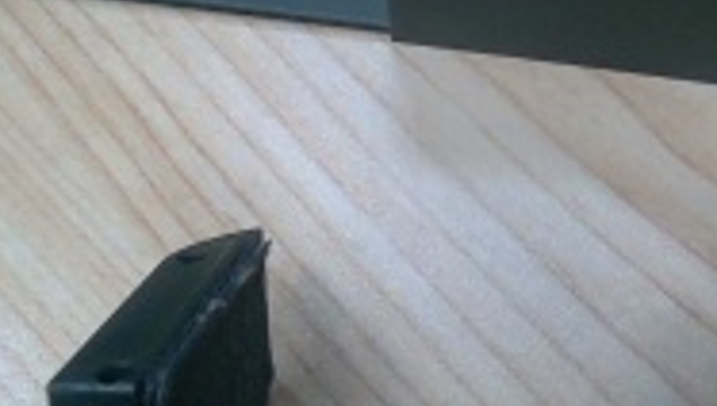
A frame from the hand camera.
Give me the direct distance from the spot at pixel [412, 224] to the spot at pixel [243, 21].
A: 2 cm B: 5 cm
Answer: B
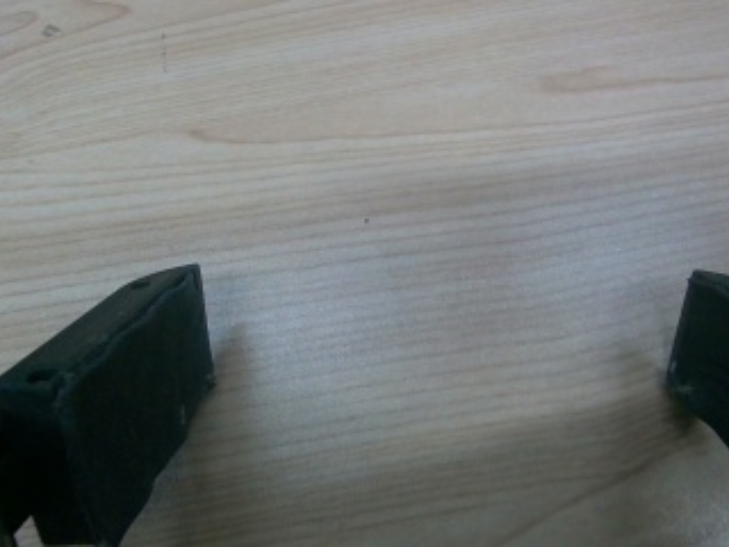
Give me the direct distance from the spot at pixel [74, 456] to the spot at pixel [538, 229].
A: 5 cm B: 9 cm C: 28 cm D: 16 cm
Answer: B
